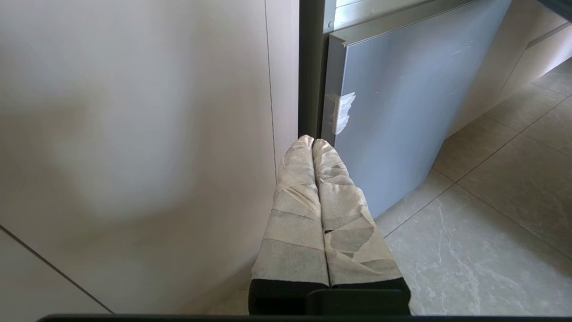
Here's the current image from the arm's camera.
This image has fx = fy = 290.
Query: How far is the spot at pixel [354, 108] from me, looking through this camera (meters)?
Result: The camera is 0.619 m from the spot at pixel [354, 108].
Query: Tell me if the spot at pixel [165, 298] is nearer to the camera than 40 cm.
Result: No
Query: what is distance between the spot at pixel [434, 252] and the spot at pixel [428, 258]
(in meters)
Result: approx 0.038 m
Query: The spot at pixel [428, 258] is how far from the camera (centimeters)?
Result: Its depth is about 105.8 cm.
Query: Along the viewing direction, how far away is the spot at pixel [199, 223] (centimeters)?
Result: Roughly 67.5 cm.
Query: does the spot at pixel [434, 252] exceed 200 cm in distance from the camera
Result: No
